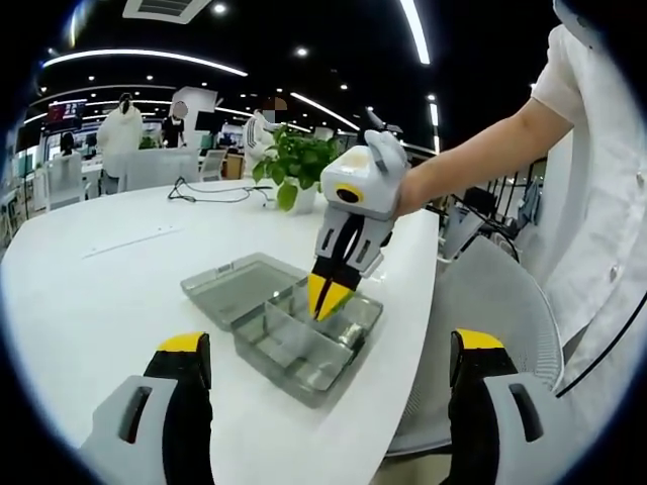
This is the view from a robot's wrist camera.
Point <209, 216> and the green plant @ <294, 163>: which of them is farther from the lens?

The green plant @ <294, 163>

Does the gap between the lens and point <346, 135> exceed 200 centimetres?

Yes

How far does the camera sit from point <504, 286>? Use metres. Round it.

0.24 metres

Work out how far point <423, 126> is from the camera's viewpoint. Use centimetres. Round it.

440 centimetres

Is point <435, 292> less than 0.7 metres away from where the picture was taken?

Yes

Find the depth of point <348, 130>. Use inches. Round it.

206 inches

